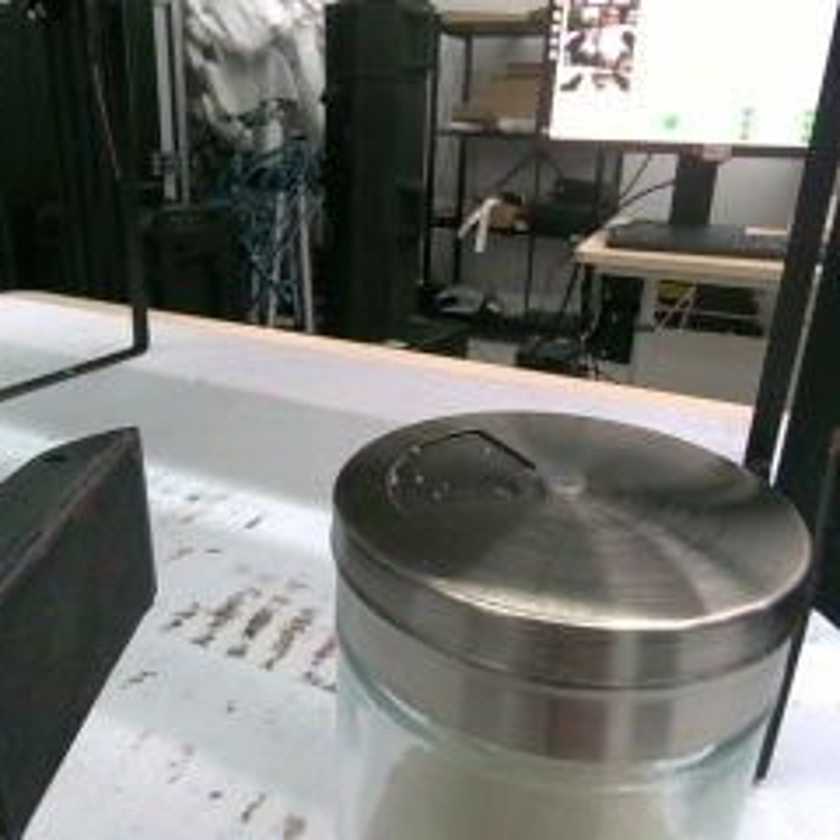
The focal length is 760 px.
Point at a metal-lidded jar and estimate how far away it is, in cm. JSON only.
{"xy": [572, 561], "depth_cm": 6.7}
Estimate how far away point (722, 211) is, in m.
2.802
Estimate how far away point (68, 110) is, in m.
1.272
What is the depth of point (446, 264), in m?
3.405
